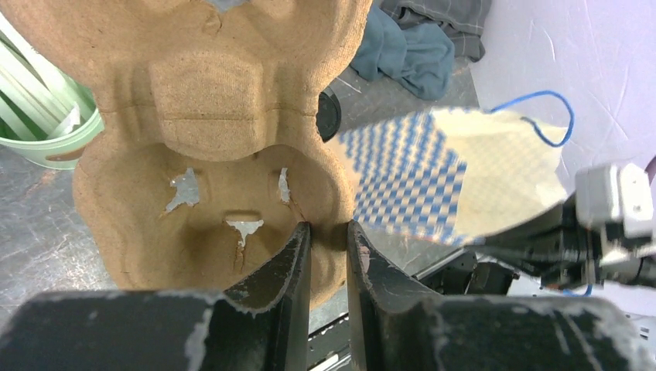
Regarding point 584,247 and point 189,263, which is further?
point 584,247

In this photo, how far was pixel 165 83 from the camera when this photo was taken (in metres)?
0.104

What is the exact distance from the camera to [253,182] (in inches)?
6.45

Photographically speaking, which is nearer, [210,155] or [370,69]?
[210,155]

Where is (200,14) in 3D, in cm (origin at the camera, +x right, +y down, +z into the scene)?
(-4.4, -5.7, 10.9)

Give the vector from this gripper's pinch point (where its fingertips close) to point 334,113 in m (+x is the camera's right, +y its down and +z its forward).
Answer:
(0.004, -0.119, 0.310)

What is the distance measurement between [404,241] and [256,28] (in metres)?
0.589

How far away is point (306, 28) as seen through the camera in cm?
10.9

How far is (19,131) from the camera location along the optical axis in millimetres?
291

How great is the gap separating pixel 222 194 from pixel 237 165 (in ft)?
0.056

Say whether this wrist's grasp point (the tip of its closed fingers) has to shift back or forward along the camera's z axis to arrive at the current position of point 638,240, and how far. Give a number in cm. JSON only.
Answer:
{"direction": "forward", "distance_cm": 8.8}

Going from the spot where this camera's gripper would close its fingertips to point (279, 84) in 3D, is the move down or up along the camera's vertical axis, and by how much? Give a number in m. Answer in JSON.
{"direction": "up", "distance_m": 0.052}

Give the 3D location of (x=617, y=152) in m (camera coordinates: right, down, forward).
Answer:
(0.558, -0.067, 0.649)

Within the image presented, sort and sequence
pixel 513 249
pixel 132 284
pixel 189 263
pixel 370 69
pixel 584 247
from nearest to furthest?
pixel 132 284 → pixel 189 263 → pixel 584 247 → pixel 513 249 → pixel 370 69

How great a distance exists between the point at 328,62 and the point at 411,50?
615 mm

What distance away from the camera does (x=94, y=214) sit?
0.403 feet

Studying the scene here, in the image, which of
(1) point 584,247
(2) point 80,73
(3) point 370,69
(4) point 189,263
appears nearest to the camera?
(2) point 80,73

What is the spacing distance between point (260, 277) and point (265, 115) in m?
0.057

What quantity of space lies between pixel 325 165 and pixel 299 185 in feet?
0.094

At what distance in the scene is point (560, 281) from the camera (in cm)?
31.0

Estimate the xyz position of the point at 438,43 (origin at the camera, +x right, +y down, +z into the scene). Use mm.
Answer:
(216, -294, 685)

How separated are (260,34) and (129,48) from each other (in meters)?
0.041

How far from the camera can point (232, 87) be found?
4.16 inches

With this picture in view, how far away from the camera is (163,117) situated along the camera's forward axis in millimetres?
110

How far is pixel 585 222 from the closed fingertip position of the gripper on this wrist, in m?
0.217

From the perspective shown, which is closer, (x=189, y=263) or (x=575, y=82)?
(x=189, y=263)

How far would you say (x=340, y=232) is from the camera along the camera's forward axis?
0.137m
